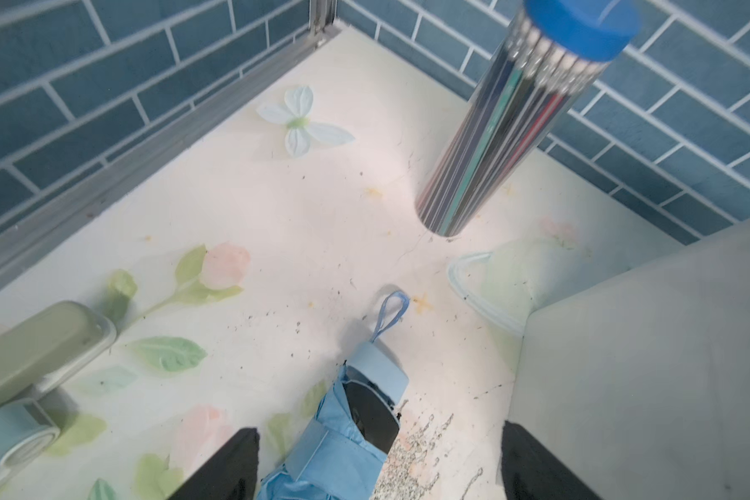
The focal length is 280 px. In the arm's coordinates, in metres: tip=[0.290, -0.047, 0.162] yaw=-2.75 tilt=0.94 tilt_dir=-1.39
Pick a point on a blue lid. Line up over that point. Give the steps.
Blue lid: pixel (593, 27)
Where the gripper would land: (332, 420)
Offset right in the picture ~ 0.108 m
Offset up in the picture ~ 0.183 m
Picture right, in the arm's axes = (cos(yaw), sin(yaw)) = (cos(-2.75), sin(-2.75)) = (-0.924, -0.382)
Picture up, in the arm's axes = (-sin(yaw), cos(yaw)) = (0.382, -0.924)
Move = offset right * picture right + offset up * picture up = 0.108 * (-0.924, -0.382) + 0.183 * (0.382, -0.924) = (-0.030, -0.210) m
Target = tip + move = (0.290, -0.047) + (-0.030, -0.210) = (0.260, -0.257) m
Distance to move = sqrt((-0.030)**2 + (-0.210)**2) = 0.212 m
Lined up before moving (within 0.02 m)? 0.212 >= 0.02, so no
